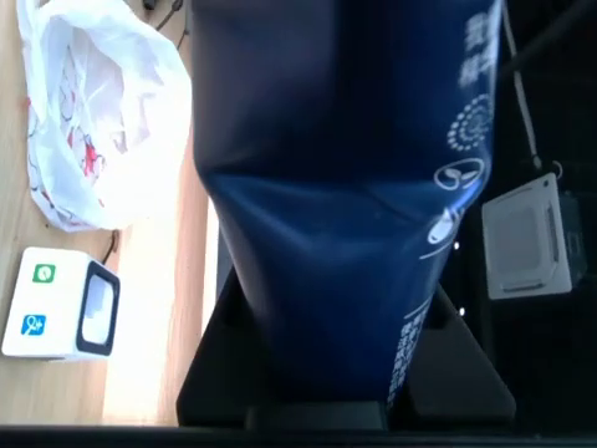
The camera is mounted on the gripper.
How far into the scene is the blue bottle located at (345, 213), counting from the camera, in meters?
I'd estimate 0.052 meters.

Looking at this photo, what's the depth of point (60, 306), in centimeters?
The depth is 33.5 centimeters.

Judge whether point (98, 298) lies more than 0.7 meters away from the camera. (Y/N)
N

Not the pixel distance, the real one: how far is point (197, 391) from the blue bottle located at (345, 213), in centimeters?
My estimate is 4.1 centimeters.

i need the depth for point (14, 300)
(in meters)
It's 0.325 meters away.

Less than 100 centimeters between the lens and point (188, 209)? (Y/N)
Y

